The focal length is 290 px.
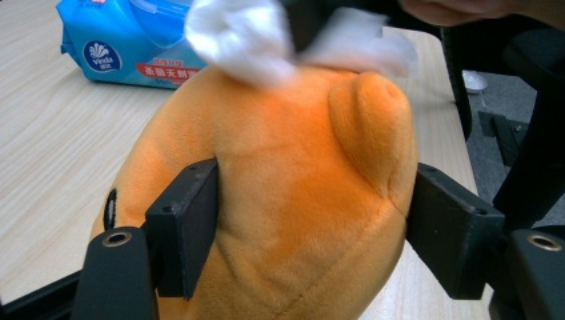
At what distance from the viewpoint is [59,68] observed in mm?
295

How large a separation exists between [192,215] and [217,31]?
58mm

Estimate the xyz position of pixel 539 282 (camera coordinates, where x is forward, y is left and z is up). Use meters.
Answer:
(0.048, -0.043, -0.020)

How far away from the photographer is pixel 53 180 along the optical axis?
0.200 meters

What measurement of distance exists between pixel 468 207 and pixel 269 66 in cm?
6.8

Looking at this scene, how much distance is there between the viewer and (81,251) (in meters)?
0.167

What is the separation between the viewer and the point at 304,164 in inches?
3.09

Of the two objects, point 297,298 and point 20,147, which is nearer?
point 297,298

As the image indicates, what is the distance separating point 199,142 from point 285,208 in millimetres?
36

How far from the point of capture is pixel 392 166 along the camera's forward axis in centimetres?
7.4

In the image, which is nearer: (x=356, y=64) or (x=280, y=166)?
(x=280, y=166)

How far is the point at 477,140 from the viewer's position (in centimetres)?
121.4

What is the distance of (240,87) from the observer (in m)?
0.089

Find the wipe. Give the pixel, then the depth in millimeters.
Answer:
(240, 32), 90 millimeters

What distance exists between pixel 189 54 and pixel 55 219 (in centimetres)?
15.1

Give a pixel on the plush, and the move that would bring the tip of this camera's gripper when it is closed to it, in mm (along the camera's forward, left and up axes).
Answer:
(293,194), offset (-36, 7, -2)

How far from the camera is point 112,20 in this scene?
0.234m

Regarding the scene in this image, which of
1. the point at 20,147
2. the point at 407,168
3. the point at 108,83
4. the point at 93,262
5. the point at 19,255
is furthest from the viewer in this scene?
the point at 108,83

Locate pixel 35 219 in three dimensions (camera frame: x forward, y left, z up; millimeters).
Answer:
(180, 155, -37)
